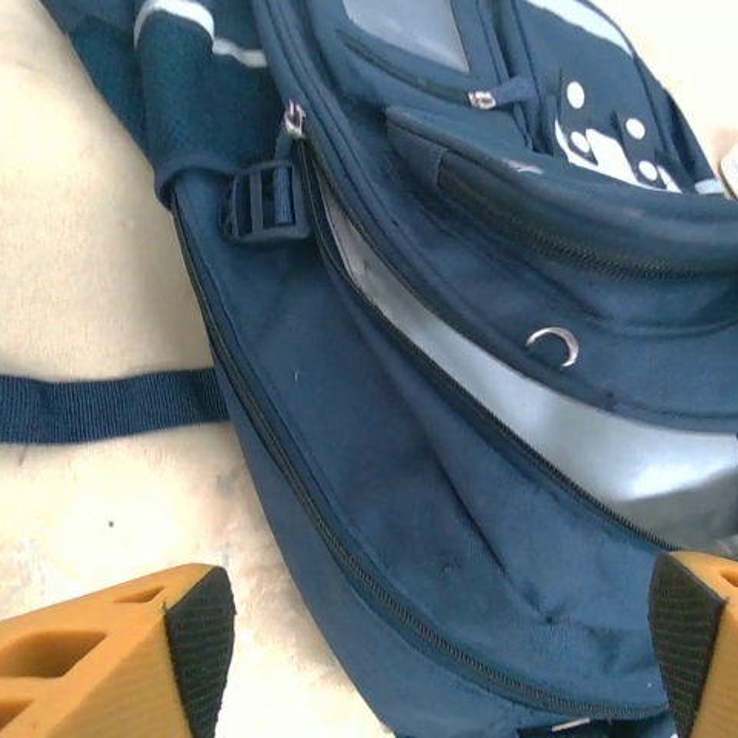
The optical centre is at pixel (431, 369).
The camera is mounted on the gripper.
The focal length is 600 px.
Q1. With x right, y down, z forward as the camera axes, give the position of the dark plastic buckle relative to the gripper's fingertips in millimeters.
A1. (-61, -90, 120)

